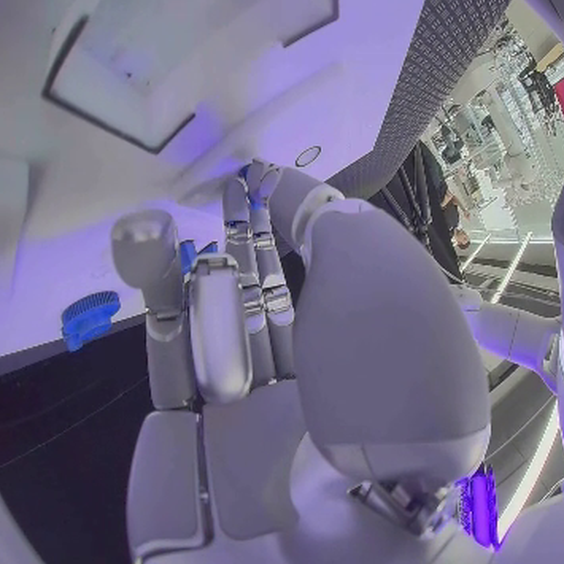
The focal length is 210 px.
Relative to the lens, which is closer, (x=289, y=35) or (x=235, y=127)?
(x=289, y=35)

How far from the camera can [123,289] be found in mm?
187

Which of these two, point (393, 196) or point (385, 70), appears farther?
point (393, 196)

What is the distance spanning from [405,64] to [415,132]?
0.178 metres

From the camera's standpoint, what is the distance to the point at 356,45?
72 millimetres

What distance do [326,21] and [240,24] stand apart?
2.5 centimetres

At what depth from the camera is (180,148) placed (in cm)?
8.3

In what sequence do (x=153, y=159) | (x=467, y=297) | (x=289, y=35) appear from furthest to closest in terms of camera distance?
(x=467, y=297), (x=153, y=159), (x=289, y=35)

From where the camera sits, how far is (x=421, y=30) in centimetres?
7.3

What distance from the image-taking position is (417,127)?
0.217 m

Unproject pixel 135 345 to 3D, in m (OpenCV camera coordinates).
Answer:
(-0.575, 0.209, 0.743)

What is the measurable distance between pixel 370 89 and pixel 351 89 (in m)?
0.022

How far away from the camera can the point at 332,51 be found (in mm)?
71

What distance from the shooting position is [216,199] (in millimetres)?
140

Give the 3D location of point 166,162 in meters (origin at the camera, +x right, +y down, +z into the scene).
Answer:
(-0.055, -0.042, 0.086)

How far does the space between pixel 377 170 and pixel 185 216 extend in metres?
0.342

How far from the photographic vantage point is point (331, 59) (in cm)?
7.6

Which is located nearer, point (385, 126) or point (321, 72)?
point (321, 72)

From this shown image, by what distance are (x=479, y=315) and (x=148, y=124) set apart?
54.2 cm

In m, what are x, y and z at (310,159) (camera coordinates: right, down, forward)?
(0.022, -0.079, 0.160)

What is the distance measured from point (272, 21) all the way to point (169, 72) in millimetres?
27

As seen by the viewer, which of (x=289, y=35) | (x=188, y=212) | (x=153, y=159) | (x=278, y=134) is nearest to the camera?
(x=289, y=35)

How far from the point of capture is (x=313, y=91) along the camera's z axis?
0.090 metres
